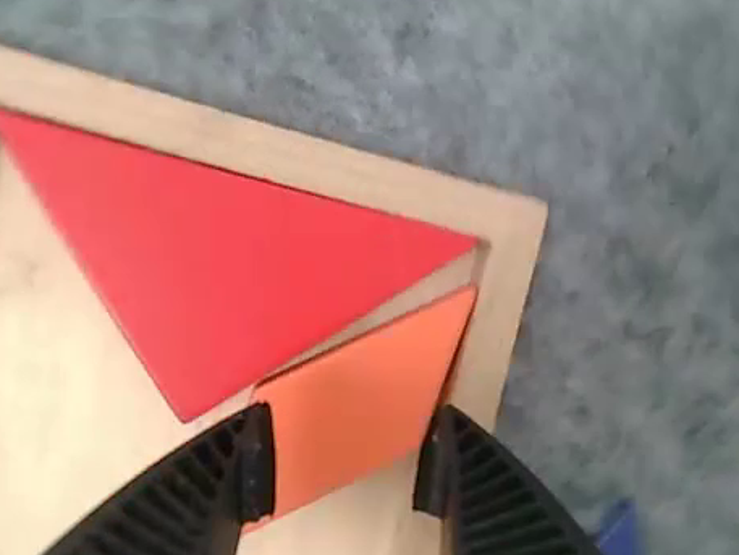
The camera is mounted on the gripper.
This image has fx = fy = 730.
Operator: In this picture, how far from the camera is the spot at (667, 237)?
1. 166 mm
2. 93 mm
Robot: 1
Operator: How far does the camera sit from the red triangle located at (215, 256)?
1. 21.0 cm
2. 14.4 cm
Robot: 2
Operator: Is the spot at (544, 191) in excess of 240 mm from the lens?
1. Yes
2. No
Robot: 2
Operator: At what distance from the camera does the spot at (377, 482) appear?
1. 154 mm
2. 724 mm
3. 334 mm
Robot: 1
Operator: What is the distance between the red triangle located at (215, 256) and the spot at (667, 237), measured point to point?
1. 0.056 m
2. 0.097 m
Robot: 2
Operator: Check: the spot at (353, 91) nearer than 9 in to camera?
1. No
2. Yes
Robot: 2
